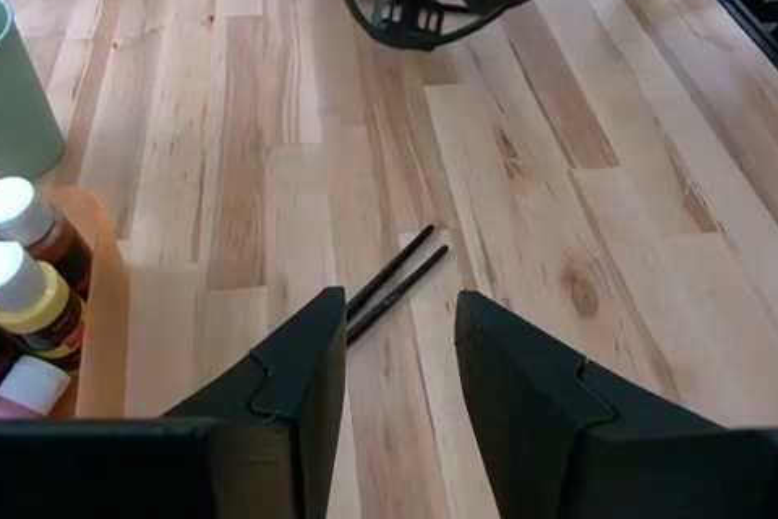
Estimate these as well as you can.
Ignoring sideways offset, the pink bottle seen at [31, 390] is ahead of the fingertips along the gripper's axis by 11.7 cm.
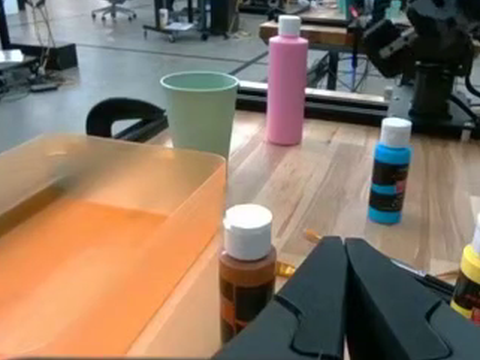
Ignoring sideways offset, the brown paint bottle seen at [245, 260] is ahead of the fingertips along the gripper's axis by 14.0 cm.
